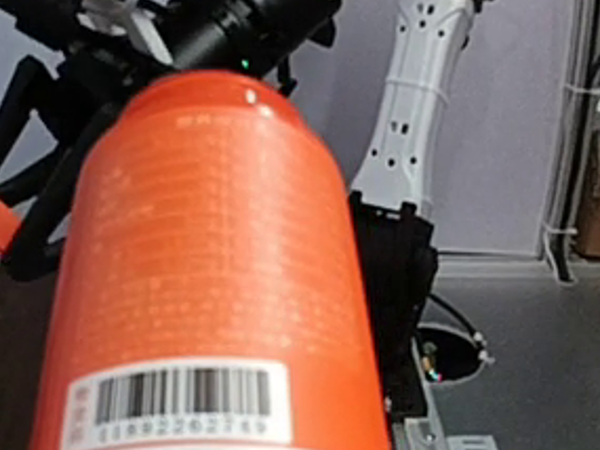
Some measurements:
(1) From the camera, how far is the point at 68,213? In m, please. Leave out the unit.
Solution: 0.274
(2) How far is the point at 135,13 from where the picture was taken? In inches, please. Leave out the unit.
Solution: 10.6
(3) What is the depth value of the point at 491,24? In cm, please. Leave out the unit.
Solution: 74.5
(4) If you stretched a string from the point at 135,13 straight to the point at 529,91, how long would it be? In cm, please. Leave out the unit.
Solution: 60.7
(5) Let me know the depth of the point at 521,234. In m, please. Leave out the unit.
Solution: 0.844
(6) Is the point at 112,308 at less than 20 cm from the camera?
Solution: Yep.
